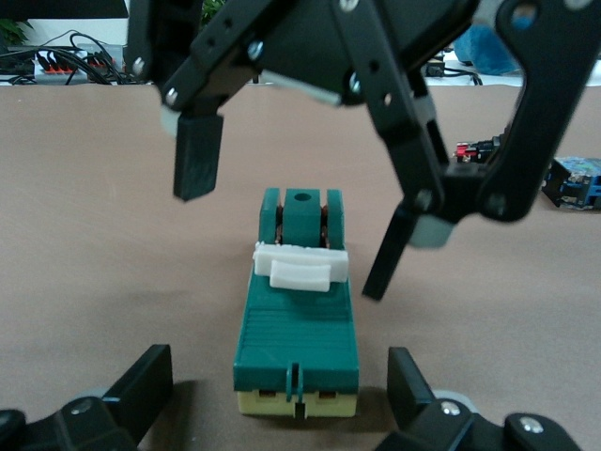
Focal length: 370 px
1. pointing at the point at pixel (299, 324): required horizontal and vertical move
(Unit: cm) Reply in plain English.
Shift 0.9 centimetres to the right and 2.8 centimetres up.
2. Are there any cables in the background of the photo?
Yes, at the top left
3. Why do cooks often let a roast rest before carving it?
Resting helps the meat keep its juices when it is cut.
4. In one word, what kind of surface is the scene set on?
Table
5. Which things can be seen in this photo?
Black robot grippers, a green and white device, cables, small electronic parts
